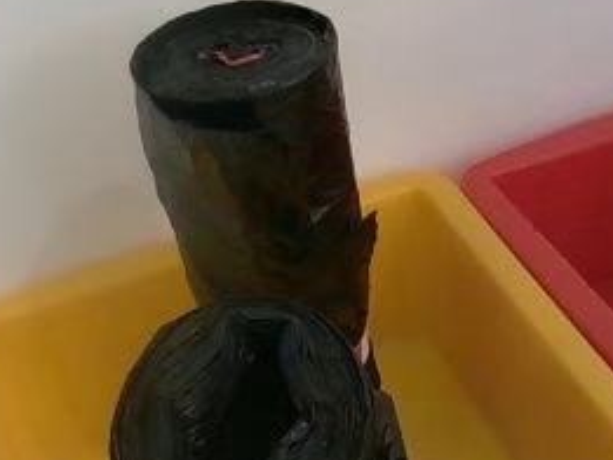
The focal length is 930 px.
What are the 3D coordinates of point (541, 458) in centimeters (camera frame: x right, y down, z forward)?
(6.9, 6.7, 27.2)

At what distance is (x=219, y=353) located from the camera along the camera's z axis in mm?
139

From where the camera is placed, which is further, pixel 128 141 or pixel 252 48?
pixel 128 141

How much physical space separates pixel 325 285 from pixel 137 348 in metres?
0.118

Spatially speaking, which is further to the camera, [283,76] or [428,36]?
[428,36]

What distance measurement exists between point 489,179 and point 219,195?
0.140 meters

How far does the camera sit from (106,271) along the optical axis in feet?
1.020

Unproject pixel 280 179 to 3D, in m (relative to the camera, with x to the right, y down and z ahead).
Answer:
(-0.006, -0.011, 0.202)

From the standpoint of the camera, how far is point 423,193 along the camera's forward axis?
318mm

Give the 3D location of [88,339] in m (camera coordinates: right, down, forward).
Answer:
(-0.075, 0.037, 0.310)

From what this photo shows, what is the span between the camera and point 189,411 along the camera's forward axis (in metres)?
0.134

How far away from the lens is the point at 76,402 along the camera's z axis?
1.046ft

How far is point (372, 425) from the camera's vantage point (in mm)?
137

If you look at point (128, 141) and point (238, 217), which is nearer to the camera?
point (238, 217)

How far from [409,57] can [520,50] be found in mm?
42

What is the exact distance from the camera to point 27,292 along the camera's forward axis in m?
0.307

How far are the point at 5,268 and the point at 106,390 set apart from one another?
0.055 metres

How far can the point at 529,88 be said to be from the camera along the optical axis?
0.346 metres

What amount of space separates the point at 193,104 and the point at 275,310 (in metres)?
0.066

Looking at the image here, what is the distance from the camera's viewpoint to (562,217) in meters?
0.337

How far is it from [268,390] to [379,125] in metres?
0.203
